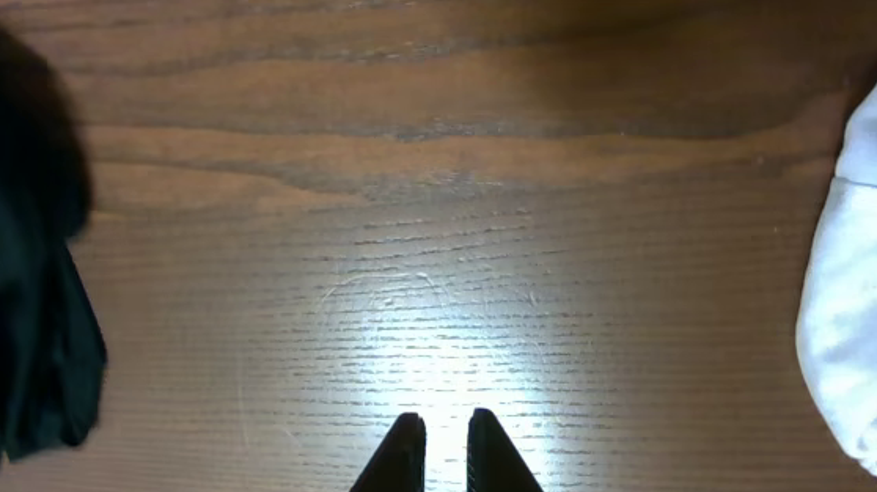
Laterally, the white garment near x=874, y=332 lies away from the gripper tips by 13.1 centimetres to the right.
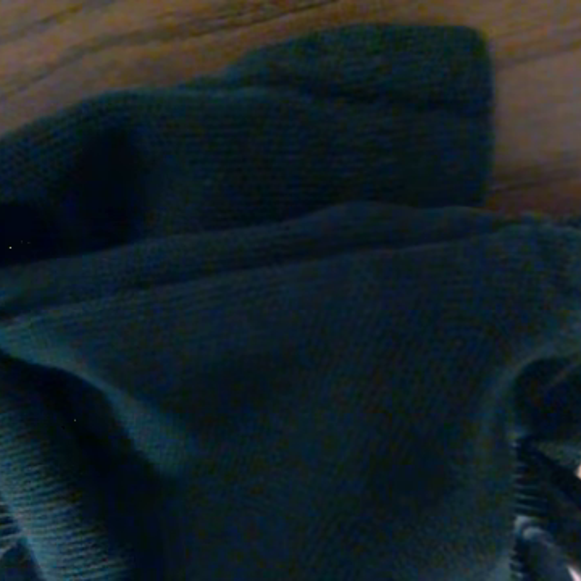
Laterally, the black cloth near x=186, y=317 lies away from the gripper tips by 1.1 centimetres to the left.
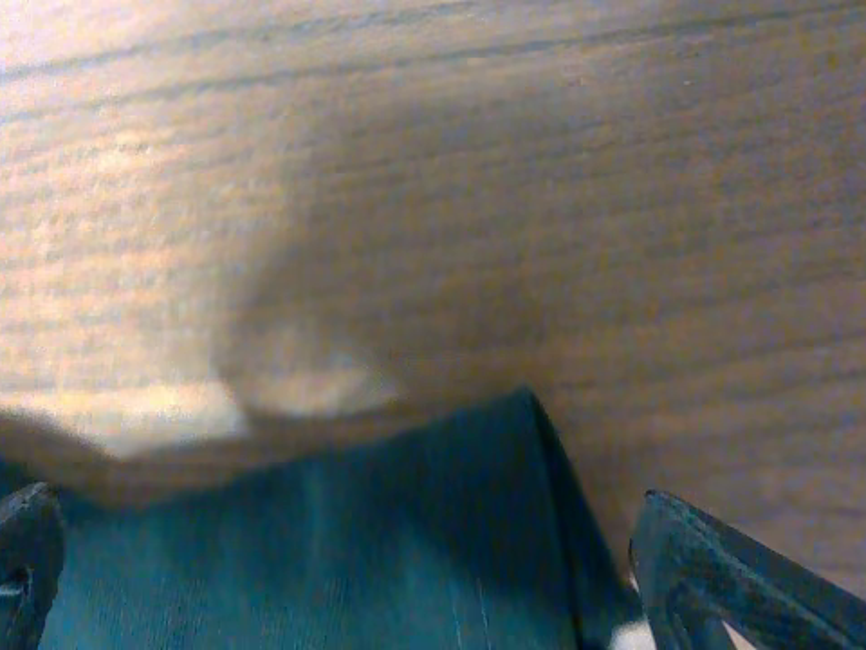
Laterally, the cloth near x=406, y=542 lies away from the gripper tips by 1.1 centimetres to the right.
